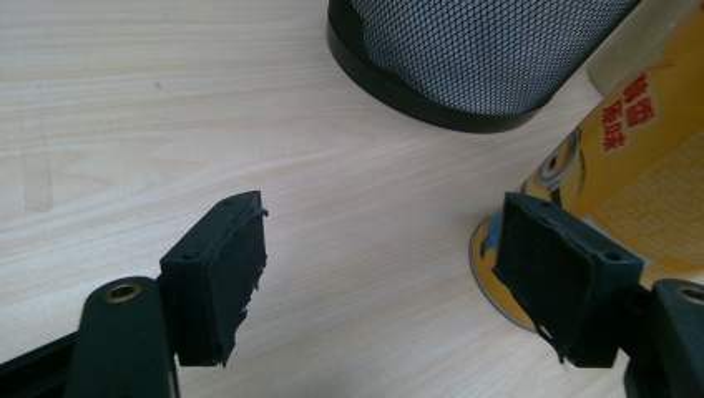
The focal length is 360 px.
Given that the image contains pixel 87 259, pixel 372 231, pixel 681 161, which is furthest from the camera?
pixel 372 231

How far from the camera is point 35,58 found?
204 mm

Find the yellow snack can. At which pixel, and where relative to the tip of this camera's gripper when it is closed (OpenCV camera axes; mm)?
[613, 181], offset (78, -13, 6)

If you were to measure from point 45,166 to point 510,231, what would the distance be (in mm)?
202

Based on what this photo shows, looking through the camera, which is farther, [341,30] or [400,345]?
[341,30]

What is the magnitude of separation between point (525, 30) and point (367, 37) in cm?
9.3

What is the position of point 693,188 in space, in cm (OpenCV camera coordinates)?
(9.7, -0.3, 10.2)

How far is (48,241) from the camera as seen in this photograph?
0.15 metres

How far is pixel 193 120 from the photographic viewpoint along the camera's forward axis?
8.06 inches

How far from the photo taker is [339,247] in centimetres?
18.0

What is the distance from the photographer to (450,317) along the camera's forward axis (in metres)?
0.17

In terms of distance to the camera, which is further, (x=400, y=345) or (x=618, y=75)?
(x=618, y=75)

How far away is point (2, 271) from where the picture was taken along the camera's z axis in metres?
0.14

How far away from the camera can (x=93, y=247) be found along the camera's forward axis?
0.502 ft

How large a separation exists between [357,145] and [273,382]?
0.14 m

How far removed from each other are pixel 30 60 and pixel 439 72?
0.23 meters

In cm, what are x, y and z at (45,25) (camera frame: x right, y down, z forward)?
(-18.9, -10.7, 22.1)

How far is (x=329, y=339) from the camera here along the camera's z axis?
15.4cm
